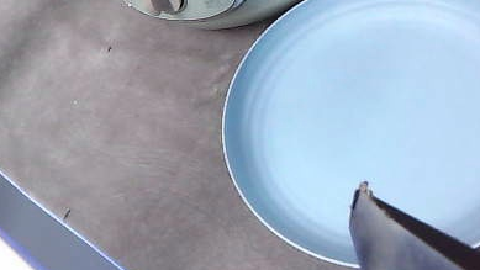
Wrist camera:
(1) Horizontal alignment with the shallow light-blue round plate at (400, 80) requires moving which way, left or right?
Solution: Pretty sure it's right.
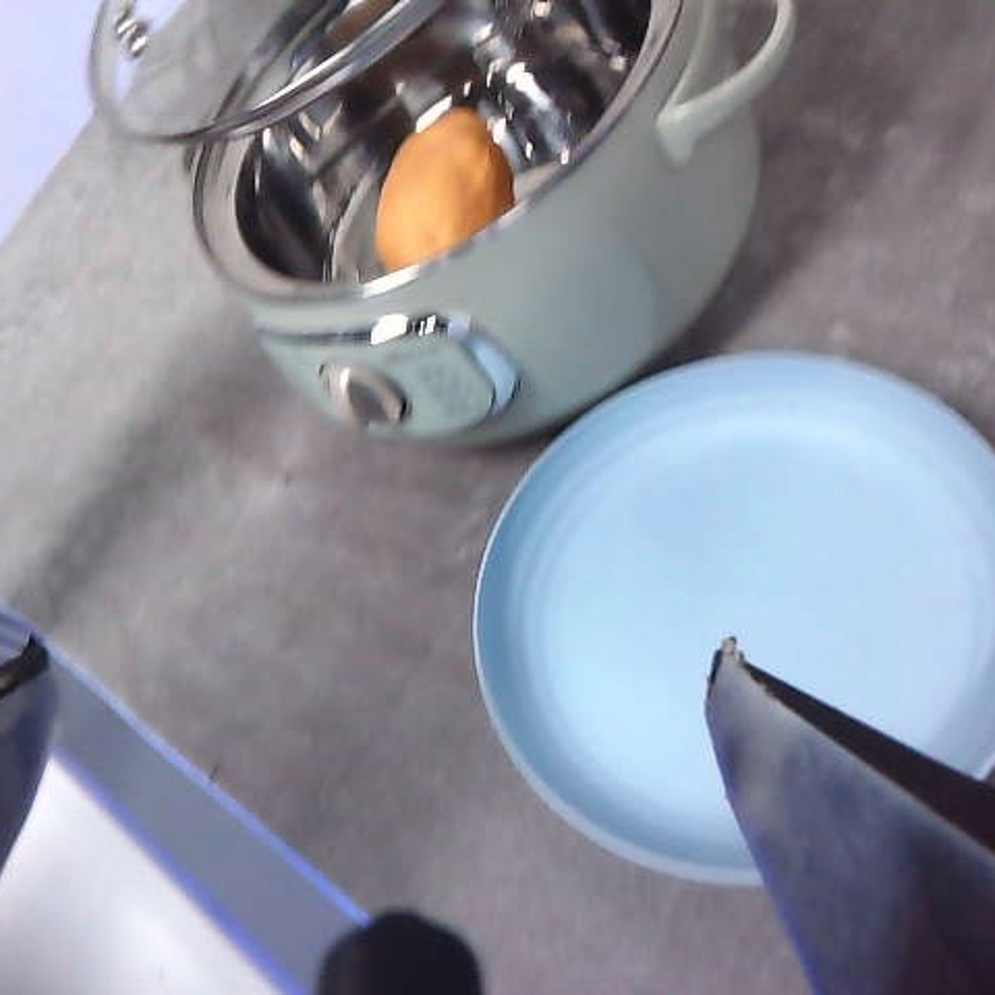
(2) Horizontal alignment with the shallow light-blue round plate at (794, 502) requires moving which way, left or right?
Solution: Pretty sure it's right.
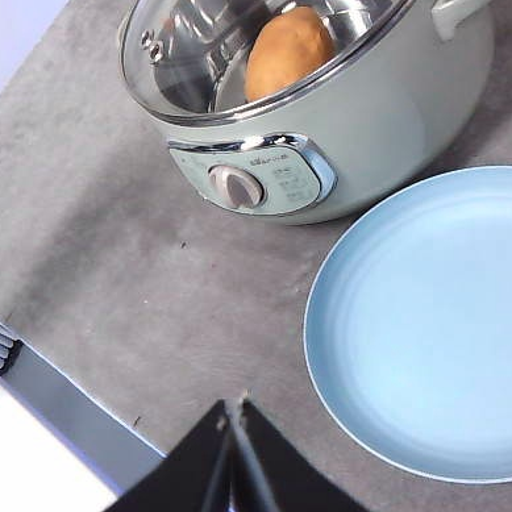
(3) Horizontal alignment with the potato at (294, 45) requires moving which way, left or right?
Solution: Pretty sure it's right.
